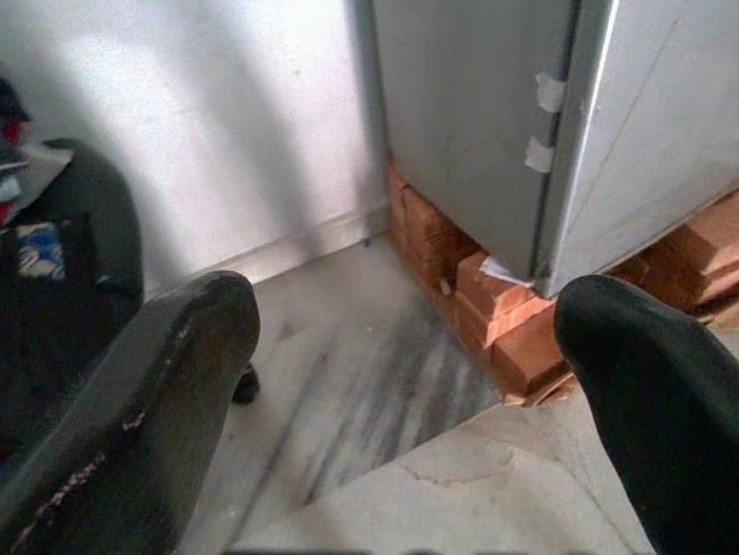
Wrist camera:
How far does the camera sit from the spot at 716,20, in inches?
18.3 inches.
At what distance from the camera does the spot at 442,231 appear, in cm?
87.3 centimetres.
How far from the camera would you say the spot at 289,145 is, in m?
0.883 metres.
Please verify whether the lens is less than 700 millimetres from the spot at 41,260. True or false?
True.
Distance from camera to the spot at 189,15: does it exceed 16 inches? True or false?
True.
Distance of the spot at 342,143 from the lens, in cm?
93.1 centimetres.
